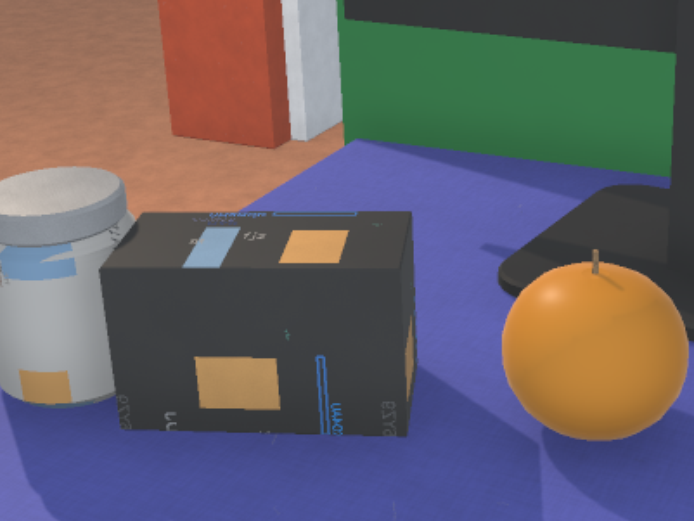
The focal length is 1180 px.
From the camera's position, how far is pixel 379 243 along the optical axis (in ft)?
1.672

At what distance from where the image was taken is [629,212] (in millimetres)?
709

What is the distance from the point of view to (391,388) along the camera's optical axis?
0.507 metres

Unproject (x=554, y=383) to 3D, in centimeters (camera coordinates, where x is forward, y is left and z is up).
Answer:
(47.6, -8.3, -4.9)

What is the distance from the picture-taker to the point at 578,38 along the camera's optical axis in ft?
2.108

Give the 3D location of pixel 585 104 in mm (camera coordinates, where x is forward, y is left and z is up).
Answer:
(796, -162, 105)

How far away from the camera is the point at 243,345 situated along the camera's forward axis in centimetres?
50.8

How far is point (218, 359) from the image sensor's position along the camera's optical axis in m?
0.512

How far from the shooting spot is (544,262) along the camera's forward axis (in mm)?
650

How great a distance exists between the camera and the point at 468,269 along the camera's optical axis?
2.201 ft

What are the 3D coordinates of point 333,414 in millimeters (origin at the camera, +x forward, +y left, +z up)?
(516, 6, -66)

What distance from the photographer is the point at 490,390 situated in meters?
0.549
